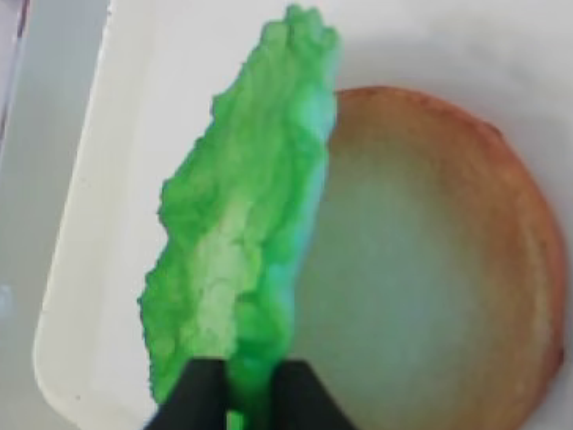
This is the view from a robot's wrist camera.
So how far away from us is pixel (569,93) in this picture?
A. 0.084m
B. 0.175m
B. 0.175m
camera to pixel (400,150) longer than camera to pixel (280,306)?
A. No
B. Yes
B. Yes
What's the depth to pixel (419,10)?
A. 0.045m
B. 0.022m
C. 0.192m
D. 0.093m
C. 0.192m
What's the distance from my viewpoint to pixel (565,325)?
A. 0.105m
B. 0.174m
B. 0.174m
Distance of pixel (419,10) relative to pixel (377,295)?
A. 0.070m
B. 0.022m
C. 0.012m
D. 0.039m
A. 0.070m
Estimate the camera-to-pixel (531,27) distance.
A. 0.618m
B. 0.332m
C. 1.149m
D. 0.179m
D. 0.179m
